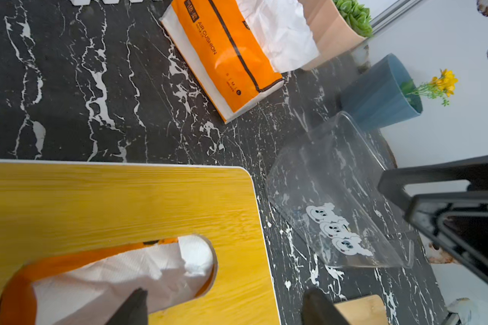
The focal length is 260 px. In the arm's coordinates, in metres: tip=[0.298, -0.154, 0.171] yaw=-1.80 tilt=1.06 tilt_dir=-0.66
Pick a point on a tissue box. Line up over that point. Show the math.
Tissue box: at (70, 204)
Where the gripper would land: (155, 298)
Error right in the image ≈ -0.053 m
Error up in the image ≈ 0.043 m
Image right, in the arm's axes = (cos(yaw), sin(yaw)) = (cos(-1.80), sin(-1.80)) = (-0.227, -0.974)
Image up, in the arm's axes = (-sin(yaw), cos(yaw)) = (0.974, -0.227)
Move = error right × image right + error up × image up = -0.053 × (-0.227, -0.974) + 0.043 × (0.974, -0.227) = (0.054, 0.042) m
New position = tip + move = (0.298, -0.154) + (0.054, 0.042) = (0.352, -0.112) m
Distance to move = √(0.054² + 0.042²) = 0.068 m
Lined up before the move (within 0.02 m)? 0.068 ≥ 0.02, so no
